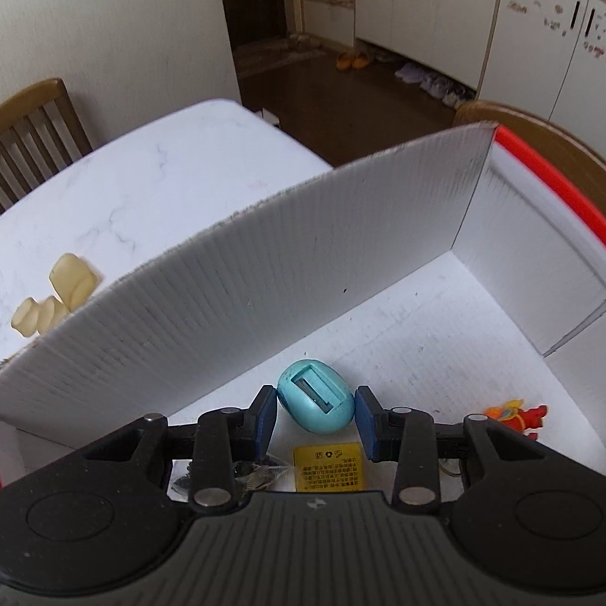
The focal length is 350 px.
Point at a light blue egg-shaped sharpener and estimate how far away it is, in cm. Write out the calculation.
Location: (312, 392)
Edge pixels: (290, 366), (342, 427)
Span in pixels = √((342 - 290)² + (427 - 366)²) = 80 px
True span ≈ 3.6 cm
Depth = focal length · true span / span in pixels = 350 · 3.6 / 80 = 15.8 cm
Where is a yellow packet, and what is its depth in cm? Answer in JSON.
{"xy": [325, 468], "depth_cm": 14.3}
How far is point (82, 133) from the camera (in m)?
0.71
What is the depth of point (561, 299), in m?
0.16
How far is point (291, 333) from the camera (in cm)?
19.3
